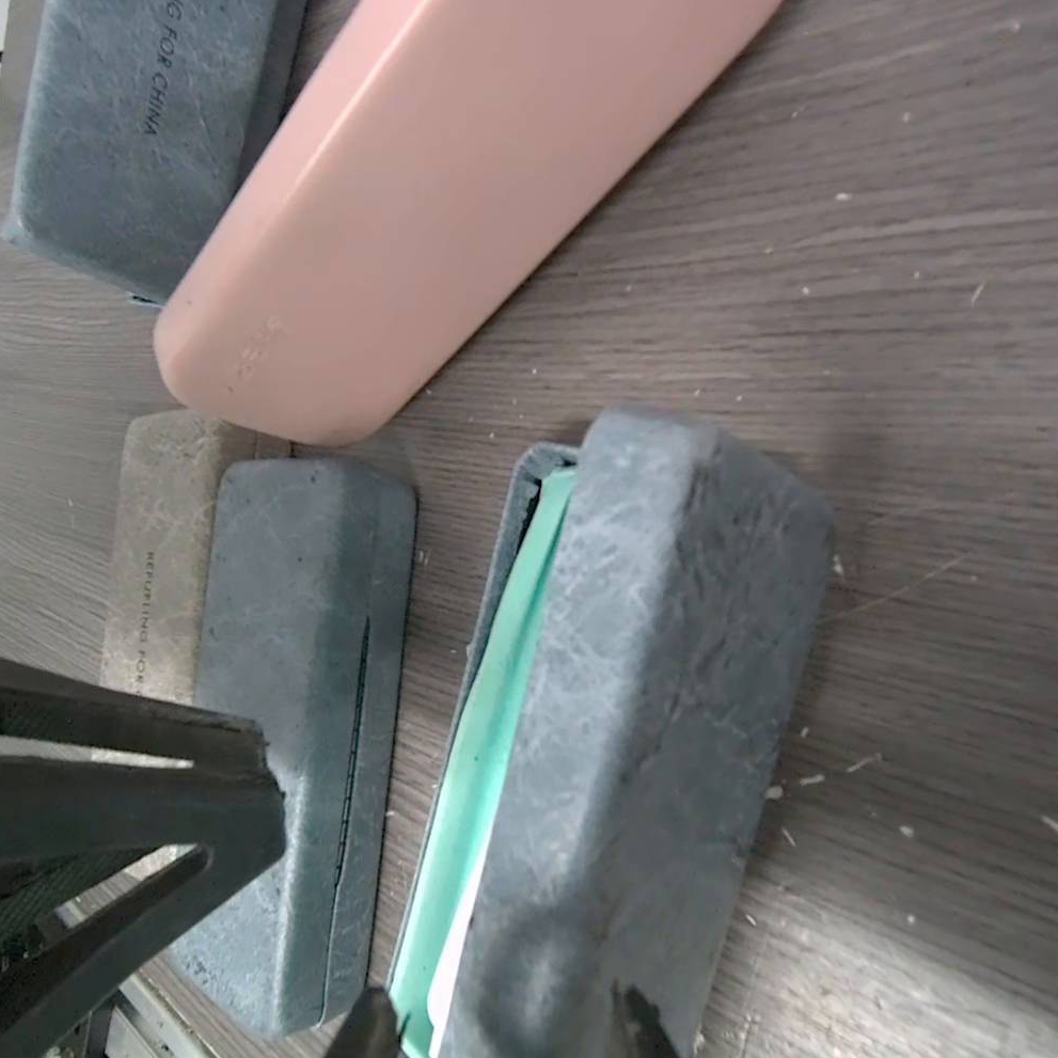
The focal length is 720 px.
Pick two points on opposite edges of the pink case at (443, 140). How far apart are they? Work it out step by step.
Actual size: about 6.6 cm
Opposite edges: (337, 40), (554, 246)
Apparent size = sqrt((554 - 337)^2 + (246 - 40)^2) = 299 px
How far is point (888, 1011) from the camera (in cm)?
14.3
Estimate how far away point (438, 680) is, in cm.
22.1
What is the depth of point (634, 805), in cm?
9.7
